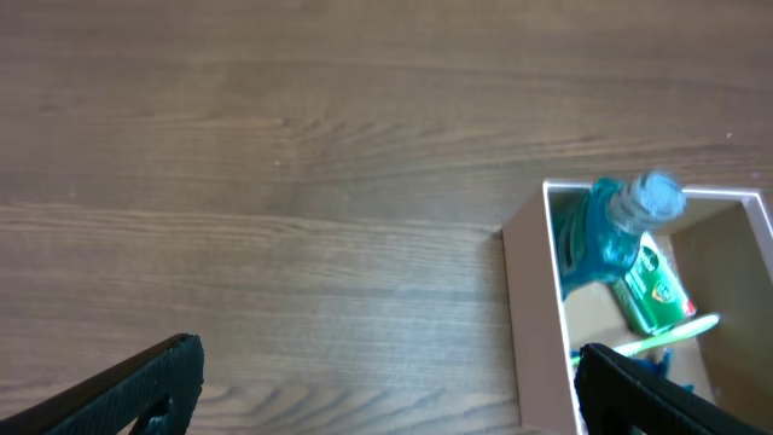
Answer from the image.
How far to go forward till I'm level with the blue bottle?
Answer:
171 millimetres
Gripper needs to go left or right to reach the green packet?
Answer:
right
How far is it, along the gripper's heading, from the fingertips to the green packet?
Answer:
220 millimetres
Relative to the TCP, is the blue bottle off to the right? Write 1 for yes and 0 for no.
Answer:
1
